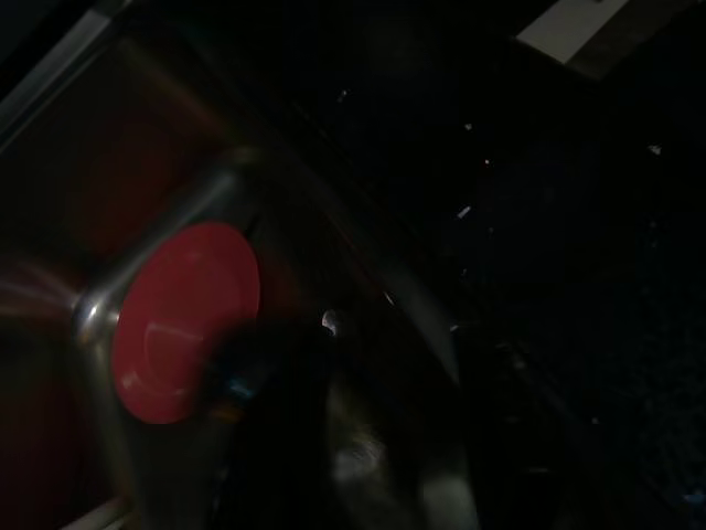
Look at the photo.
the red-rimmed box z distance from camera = Not in frame.
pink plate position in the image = <181, 321>
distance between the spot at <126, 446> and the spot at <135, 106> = 312 mm.
